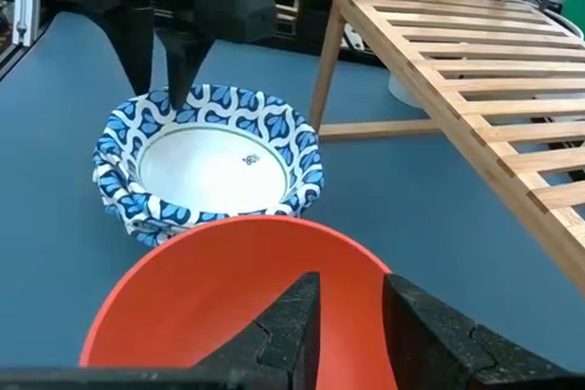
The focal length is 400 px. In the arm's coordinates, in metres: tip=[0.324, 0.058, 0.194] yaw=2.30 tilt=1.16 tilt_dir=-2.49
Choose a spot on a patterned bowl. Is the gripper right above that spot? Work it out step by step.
Patterned bowl: at (210, 160)
Where the gripper would land: below the picture
Error right in the picture ≈ -0.082 m
Error up in the picture ≈ 0.245 m
Picture right, in the arm's axes = (cos(yaw), sin(yaw)) = (cos(2.30), sin(2.30)) = (-0.666, 0.746)
Picture up, in the arm's axes = (-sin(yaw), cos(yaw)) = (-0.746, -0.666)
Move = error right * picture right + error up * picture up = -0.082 * (-0.666, 0.746) + 0.245 * (-0.746, -0.666) = (-0.128, -0.224) m
Goal = tip + move = (0.324, 0.058) + (-0.128, -0.224) = (0.196, -0.166) m
Distance to move = sqrt((-0.128)^2 + (-0.224)^2) = 0.258 m
Lined up (within 0.02 m)? 0.258 >= 0.02, so no
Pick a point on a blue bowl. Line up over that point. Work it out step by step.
Blue bowl: at (243, 111)
Where the gripper would land: below the picture
Error right in the picture ≈ -0.058 m
Error up in the picture ≈ 0.285 m
Picture right, in the arm's axes = (cos(yaw), sin(yaw)) = (cos(2.30), sin(2.30)) = (-0.666, 0.746)
Picture up, in the arm's axes = (-sin(yaw), cos(yaw)) = (-0.746, -0.666)
Move = error right * picture right + error up * picture up = -0.058 * (-0.666, 0.746) + 0.285 * (-0.746, -0.666) = (-0.174, -0.233) m
Goal = tip + move = (0.324, 0.058) + (-0.174, -0.233) = (0.150, -0.175) m
Distance to move = sqrt((-0.174)^2 + (-0.233)^2) = 0.291 m
Lined up already (within 0.02 m)? 0.291 >= 0.02, so no
